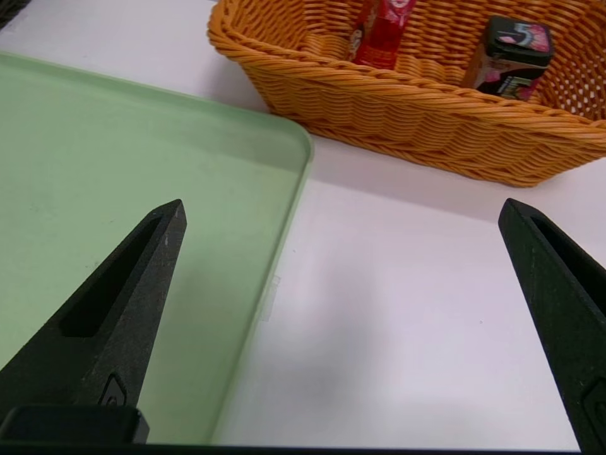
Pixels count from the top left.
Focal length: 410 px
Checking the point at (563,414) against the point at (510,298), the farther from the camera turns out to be the point at (510,298).
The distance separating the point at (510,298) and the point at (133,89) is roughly 33 centimeters.
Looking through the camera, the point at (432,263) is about 28 centimeters away.
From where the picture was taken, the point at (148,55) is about 38 centimeters away.
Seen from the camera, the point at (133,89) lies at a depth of 34 centimeters.
